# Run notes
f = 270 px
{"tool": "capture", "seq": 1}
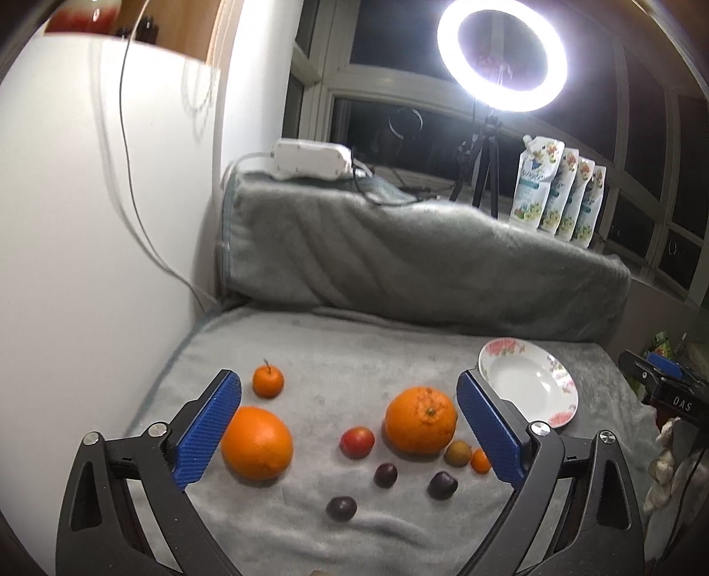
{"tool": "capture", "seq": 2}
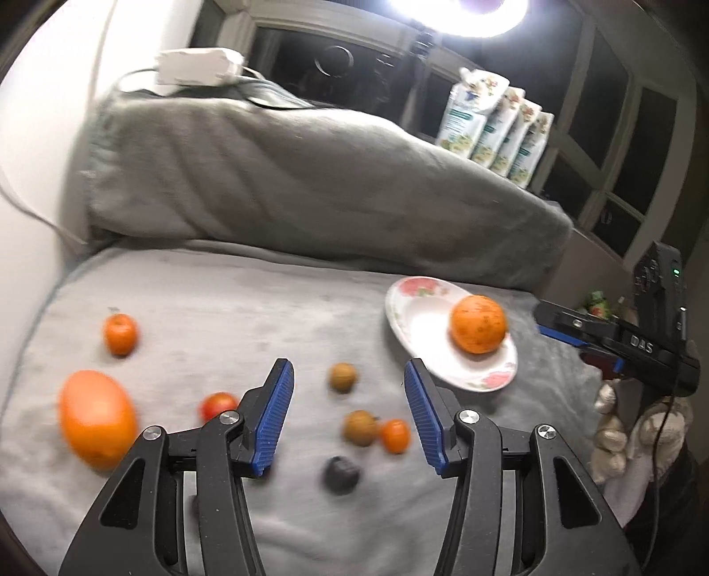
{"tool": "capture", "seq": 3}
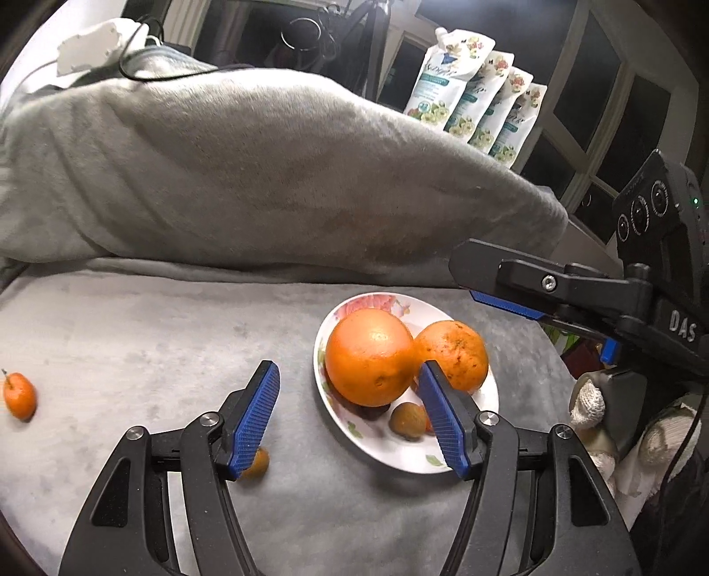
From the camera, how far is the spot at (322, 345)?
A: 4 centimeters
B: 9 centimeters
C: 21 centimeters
C
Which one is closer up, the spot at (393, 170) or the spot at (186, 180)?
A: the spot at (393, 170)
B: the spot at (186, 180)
B
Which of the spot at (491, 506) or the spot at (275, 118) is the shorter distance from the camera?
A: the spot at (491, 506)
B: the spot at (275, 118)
A
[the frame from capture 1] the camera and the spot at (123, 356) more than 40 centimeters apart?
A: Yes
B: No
B
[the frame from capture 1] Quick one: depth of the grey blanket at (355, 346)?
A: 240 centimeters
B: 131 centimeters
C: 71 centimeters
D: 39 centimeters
D
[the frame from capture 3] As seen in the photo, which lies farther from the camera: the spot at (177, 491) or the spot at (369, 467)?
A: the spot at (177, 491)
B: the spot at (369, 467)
B
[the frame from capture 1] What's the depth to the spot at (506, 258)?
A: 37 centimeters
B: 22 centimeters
A
